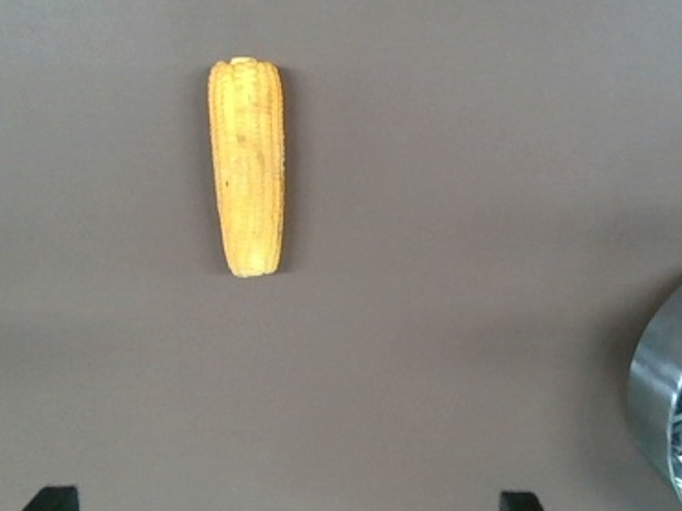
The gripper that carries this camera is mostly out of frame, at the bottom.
Counting only the direction the gripper points, the corn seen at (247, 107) is ahead of the jaw tips by 33 cm.
The tool-frame vertical offset from the gripper line to the corn comes out to 12 cm up.
Compared with the fingertips, the corn sits off to the side by 5 cm left.
